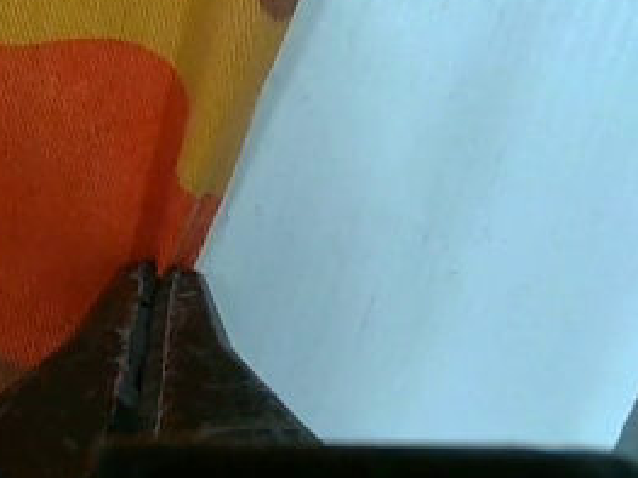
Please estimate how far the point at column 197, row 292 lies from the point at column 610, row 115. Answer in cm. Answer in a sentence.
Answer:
The real-world distance between the point at column 197, row 292 and the point at column 610, row 115 is approximately 7.9 cm.
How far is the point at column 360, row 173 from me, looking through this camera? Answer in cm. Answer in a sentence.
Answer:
The depth at the point at column 360, row 173 is 15.7 cm.
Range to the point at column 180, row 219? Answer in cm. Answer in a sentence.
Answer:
The point at column 180, row 219 sits 14.6 cm from the camera.
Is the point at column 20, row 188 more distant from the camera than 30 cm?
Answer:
no
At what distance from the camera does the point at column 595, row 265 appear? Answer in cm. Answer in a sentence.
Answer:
Looking through the camera, the point at column 595, row 265 is about 17.8 cm away.
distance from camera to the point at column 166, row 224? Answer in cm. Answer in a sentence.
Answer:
Along the camera's viewing axis, the point at column 166, row 224 is 14.5 cm out.
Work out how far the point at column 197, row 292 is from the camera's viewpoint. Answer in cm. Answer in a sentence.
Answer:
Seen from the camera, the point at column 197, row 292 lies at a depth of 13.2 cm.
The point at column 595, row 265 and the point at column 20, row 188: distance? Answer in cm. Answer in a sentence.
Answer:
The straight-line distance between the point at column 595, row 265 and the point at column 20, row 188 is 10.2 cm.
